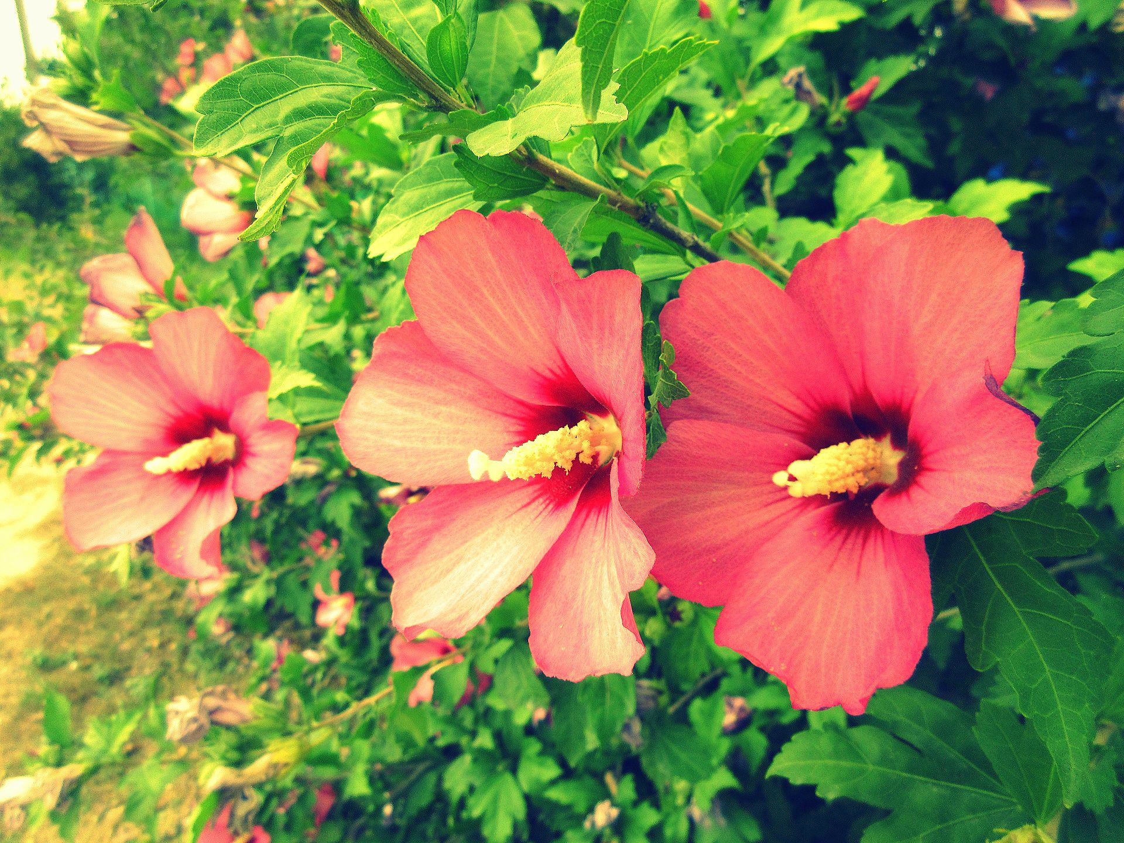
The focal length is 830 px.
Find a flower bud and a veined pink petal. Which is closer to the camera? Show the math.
Flower bud: pixel (72, 129), depth ~ 30.7 cm
Veined pink petal: pixel (915, 305), depth ~ 15.4 cm
Depths: 15.4 < 30.7
Closer to the camera: veined pink petal
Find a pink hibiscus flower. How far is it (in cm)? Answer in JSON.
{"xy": [835, 446], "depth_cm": 17.6}
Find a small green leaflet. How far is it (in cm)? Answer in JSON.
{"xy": [1032, 623], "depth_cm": 16.2}
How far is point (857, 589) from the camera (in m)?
0.158
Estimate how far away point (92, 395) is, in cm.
27.5
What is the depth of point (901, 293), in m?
0.155
